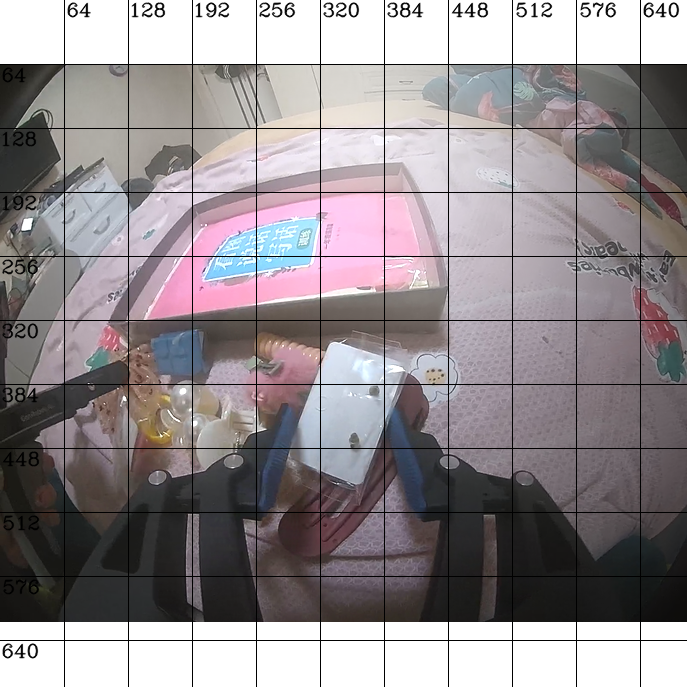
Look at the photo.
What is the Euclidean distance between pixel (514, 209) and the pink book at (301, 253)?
9.3 in.
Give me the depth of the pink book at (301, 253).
9.2 in.
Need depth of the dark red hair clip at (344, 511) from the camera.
4.4 in.
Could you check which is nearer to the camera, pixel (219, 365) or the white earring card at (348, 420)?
The white earring card at (348, 420).
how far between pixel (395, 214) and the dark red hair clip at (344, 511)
10.4 in.
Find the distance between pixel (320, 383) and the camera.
5.1 in.
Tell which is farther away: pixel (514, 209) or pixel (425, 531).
Pixel (514, 209).
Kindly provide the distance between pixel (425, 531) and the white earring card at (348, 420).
2.7 in.
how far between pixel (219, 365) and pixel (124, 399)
3.1 in.
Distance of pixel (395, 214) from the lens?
9.8 in.
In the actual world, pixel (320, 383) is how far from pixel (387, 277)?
4.3 in.
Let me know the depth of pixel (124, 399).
5.3 in.
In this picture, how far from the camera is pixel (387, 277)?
7.8 in.
